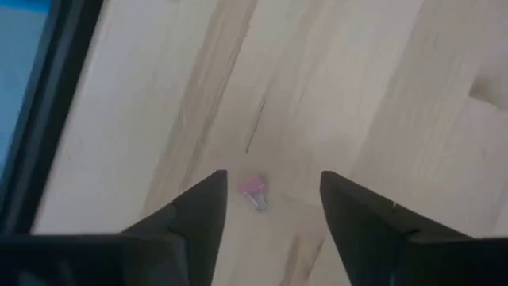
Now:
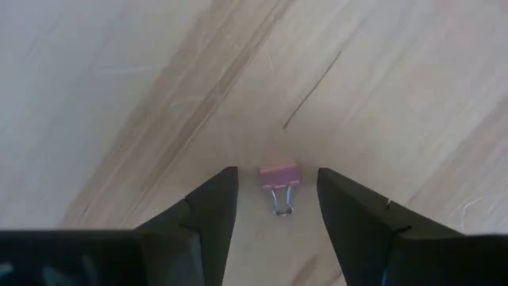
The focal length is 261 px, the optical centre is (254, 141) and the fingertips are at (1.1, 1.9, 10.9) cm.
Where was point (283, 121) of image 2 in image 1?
[245, 145]
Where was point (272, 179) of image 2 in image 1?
[247, 187]
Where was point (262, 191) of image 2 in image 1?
[244, 197]
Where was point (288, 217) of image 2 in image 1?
[266, 212]
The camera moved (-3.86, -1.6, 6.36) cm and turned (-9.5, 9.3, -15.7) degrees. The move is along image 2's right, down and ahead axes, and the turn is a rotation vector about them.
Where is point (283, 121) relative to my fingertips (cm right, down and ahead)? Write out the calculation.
In image 1: (245, 145)
Lens distortion: small
Without the rotation = (245, 145) rotated by (9.5, -9.3, 15.7) degrees = (207, 93)
Shift in x = 207 - 283 = -76 px
Pixels from centre = 207 - 254 = -47 px
Depth = (focal length · move right - pixels from centre · move ahead) / shift = (261 · (-3.86) - (-47) · 6.36) / (-76) = (-1007.46 - (-298.92)) / (-76) = -708.54 / (-76) = 9.3 cm
Right of the camera = (x - centre x) · depth / focal length = (283 - 254) · 9.3 / 261 = 1.0 cm
Down from the camera = (y - centre y) · depth / focal length = (121 - 141) · 9.3 / 261 = -0.7 cm
Offset = (right, down, depth) - fingertips = (1.0, -0.7, 9.3) - (1.1, 1.9, 10.9) = (-0.1, -2.6, -1.6) cm
Between the fingers? no
